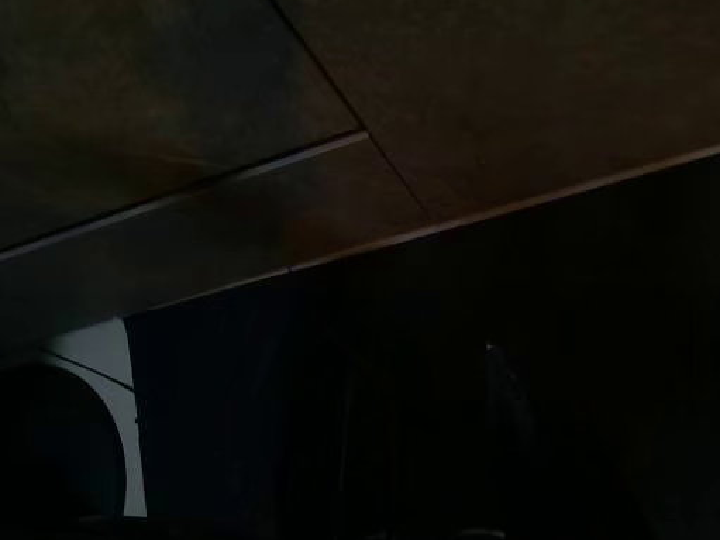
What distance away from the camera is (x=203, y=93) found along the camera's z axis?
29.5 cm

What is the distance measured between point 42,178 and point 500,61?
0.274m

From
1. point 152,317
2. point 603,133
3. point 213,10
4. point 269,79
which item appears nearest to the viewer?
point 213,10

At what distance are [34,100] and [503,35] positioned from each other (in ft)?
0.753

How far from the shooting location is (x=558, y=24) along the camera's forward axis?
0.288 metres

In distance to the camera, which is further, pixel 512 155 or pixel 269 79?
pixel 512 155

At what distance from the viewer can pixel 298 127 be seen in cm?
34.4

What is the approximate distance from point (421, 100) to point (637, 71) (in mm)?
142

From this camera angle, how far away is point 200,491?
0.724 m

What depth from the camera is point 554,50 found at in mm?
310

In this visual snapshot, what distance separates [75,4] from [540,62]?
0.232 meters

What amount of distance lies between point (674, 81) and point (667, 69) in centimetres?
2.3

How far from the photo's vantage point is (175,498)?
735 millimetres

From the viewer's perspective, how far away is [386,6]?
25.4 cm

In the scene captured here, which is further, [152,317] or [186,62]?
[152,317]

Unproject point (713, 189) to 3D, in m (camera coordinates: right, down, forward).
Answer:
(0.363, -0.083, 0.566)

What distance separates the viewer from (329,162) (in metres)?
0.398

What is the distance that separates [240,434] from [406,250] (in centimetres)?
30.9

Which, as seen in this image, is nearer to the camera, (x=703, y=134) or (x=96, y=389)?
(x=703, y=134)

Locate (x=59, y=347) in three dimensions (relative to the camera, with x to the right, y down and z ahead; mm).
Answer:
(-417, 108, 817)

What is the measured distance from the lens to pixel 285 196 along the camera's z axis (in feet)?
1.459

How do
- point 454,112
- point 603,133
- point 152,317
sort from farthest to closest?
point 152,317 → point 603,133 → point 454,112

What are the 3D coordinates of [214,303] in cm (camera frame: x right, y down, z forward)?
(-18.6, 4.3, 74.5)
